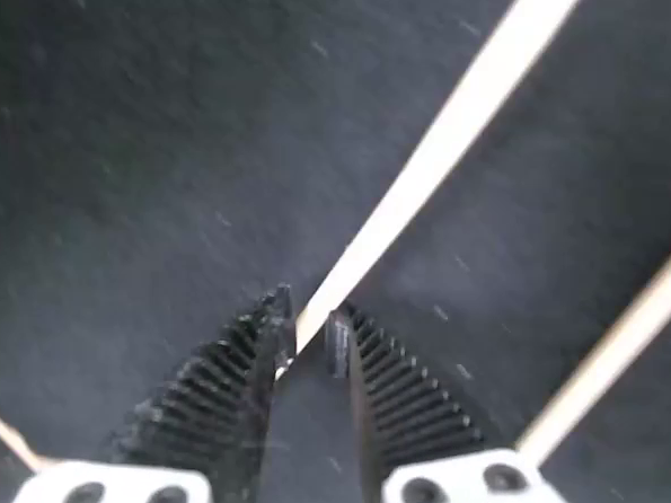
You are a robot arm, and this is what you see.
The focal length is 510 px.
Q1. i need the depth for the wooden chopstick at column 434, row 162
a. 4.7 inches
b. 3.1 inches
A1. a. 4.7 inches

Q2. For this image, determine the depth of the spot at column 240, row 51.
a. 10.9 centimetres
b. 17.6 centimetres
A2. a. 10.9 centimetres

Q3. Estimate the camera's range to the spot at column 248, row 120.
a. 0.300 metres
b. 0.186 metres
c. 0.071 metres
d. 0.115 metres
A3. d. 0.115 metres

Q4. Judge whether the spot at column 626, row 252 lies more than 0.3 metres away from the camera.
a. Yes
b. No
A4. b. No

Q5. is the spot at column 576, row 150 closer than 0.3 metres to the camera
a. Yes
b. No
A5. a. Yes

